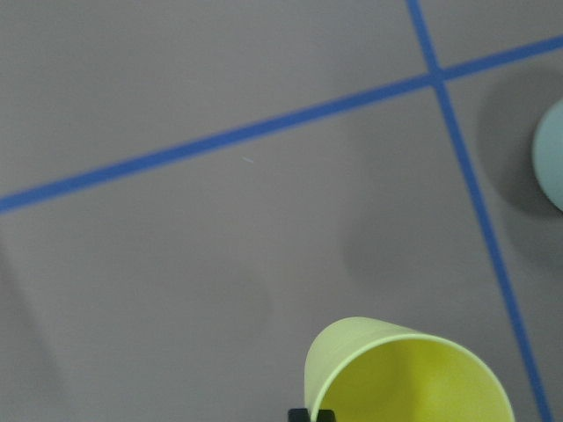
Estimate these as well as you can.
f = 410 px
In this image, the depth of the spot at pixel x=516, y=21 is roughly 33 cm.
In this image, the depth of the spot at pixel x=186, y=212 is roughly 29 cm.
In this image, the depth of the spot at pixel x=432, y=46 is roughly 32 cm.
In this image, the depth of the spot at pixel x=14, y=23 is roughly 27 cm.
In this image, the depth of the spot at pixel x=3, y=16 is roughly 27 cm.
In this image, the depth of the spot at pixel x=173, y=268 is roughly 29 cm.
